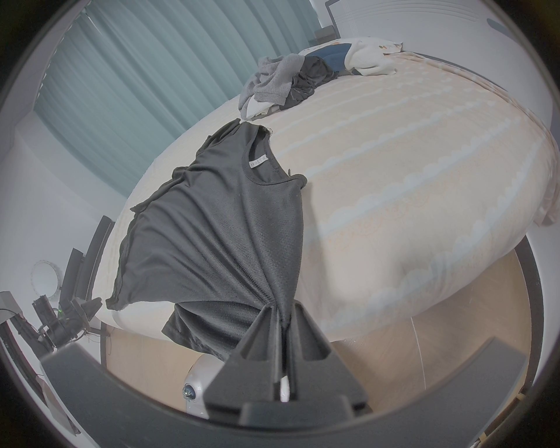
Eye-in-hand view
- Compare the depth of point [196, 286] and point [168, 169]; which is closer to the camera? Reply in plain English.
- That's point [196, 286].
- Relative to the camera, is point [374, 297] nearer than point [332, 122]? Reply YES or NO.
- YES
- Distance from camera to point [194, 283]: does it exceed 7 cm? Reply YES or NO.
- YES
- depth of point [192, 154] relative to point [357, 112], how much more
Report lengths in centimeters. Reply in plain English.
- Approximately 26.0 cm.
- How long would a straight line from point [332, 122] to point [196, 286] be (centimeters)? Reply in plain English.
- I'd say 31.2 cm.
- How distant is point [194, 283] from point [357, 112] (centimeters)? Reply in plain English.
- Close to 35.6 cm.
